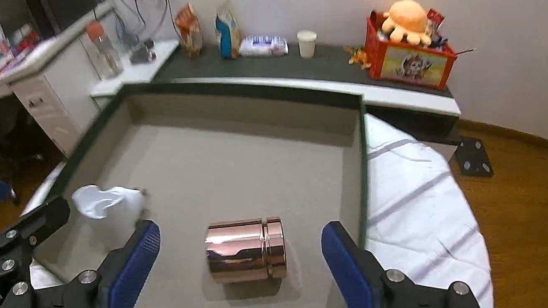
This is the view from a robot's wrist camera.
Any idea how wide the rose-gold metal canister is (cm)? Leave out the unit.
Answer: 5
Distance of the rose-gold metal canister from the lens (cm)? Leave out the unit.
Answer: 16
